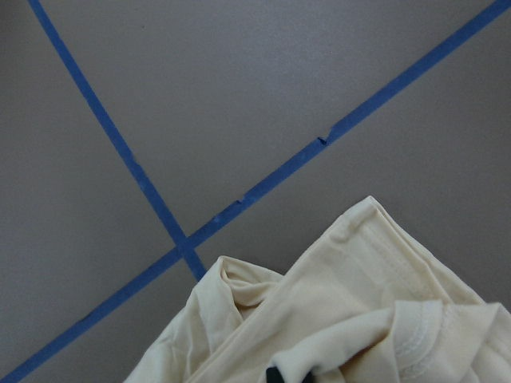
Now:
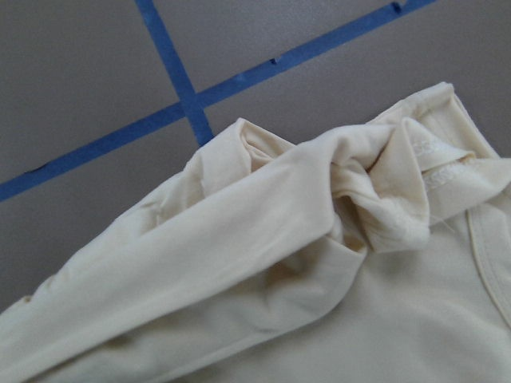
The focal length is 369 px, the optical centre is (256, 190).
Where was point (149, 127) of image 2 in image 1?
[158, 270]
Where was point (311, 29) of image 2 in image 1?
[262, 170]
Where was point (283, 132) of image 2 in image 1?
[256, 256]
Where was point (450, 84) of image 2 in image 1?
[373, 198]
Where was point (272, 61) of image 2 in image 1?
[238, 201]
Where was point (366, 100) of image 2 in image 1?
[314, 220]
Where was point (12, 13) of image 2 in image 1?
[48, 200]
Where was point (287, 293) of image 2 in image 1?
out of view
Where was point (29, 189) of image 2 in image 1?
[82, 334]
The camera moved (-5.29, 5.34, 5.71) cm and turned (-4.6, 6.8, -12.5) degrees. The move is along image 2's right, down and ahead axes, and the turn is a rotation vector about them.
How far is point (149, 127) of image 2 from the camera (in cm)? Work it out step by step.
In image 1: (158, 270)
Lens distortion: small
Corrected for the turn = (158, 270) rotated by (4.6, -6.8, 12.5) degrees = (99, 214)
Disparity in y = 214 - 127 = 87 px
Pixels from centre = 214 - 190 = 24 px
Depth = (focal length * move down - pixels from centre * move ahead) / disparity = (369 * 5.34 - 24 * 5.71) / 87 = (1970.46 - 137.04) / 87 = 1833.42 / 87 = 21.1 cm
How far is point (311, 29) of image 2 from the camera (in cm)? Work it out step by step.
In image 1: (262, 170)
Lens distortion: small
Corrected for the turn = (262, 170) rotated by (4.6, -6.8, 12.5) degrees = (226, 137)
Disparity in y = 137 - 29 = 108 px
Pixels from centre = 137 - 190 = -53 px
Depth = (focal length * move down - pixels from centre * move ahead) / disparity = (369 * 5.34 - (-53) * 5.71) / 108 = (1970.46 - (-302.63)) / 108 = 2273.09 / 108 = 21.0 cm
